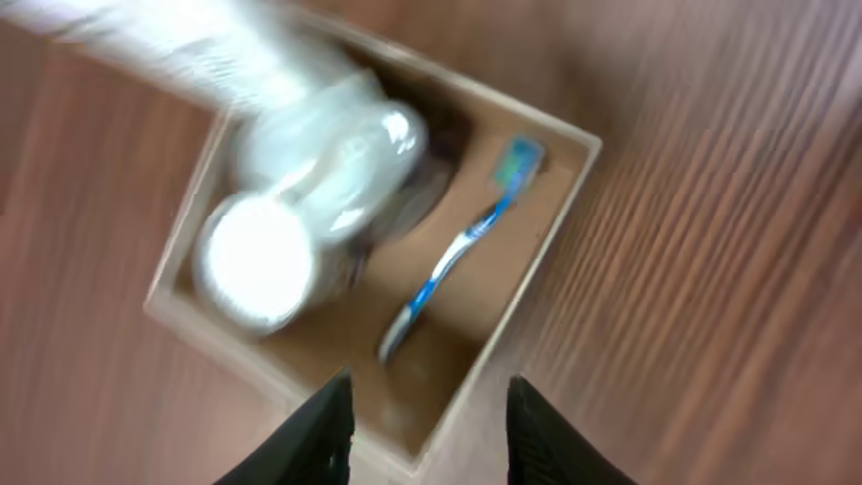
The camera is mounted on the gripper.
- Please indicate whether the robot's gripper is to the left or right of the blue-and-white toothbrush near (521, 159) in the image.
= left
- From the gripper's fingertips, is the box near (411, 392) farther than 130 millimeters away in a straight line?
= yes
- With respect to the picture, does the box near (411, 392) head down or up to reach the blue-and-white toothbrush near (521, 159)?
= up
